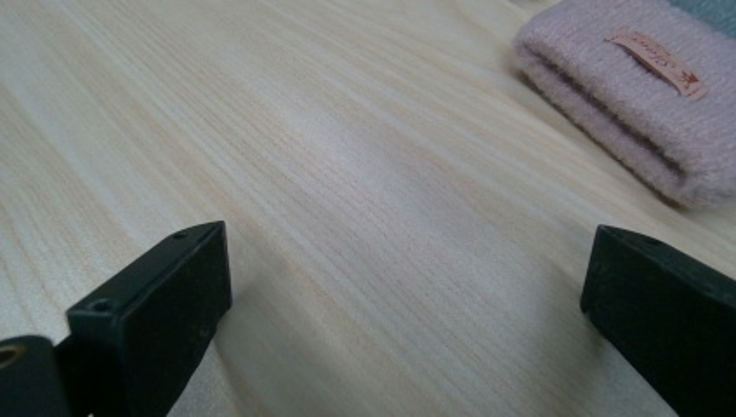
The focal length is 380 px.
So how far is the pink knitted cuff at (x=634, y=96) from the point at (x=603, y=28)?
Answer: 2.7 cm.
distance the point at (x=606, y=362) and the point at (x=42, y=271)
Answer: 14.8 cm.
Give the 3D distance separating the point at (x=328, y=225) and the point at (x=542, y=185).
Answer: 6.5 cm.
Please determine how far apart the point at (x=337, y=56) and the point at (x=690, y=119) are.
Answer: 11.1 cm.
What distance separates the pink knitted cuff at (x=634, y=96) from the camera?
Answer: 10.8 cm.
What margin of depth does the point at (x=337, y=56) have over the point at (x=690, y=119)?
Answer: 3.5 cm.
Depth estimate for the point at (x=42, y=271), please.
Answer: 10.2 cm.
